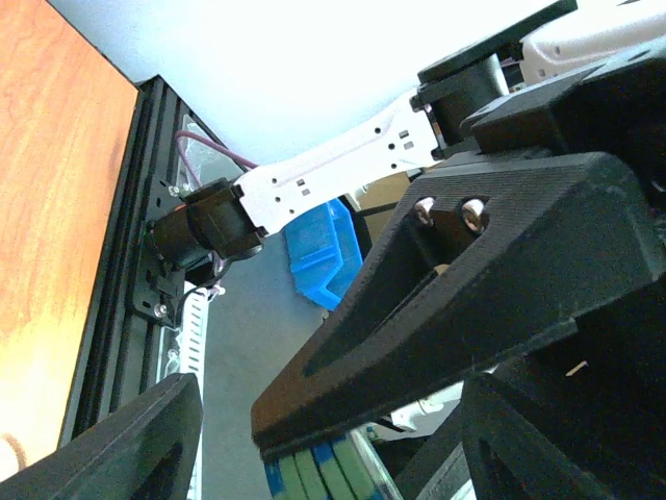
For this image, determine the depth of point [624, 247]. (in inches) 2.4 inches
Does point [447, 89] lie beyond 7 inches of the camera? yes
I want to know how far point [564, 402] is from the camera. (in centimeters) 10.1 centimeters
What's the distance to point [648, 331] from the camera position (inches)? 3.0 inches
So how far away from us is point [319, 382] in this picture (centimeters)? 8.0 centimeters
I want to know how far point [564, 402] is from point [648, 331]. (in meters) 0.033 meters
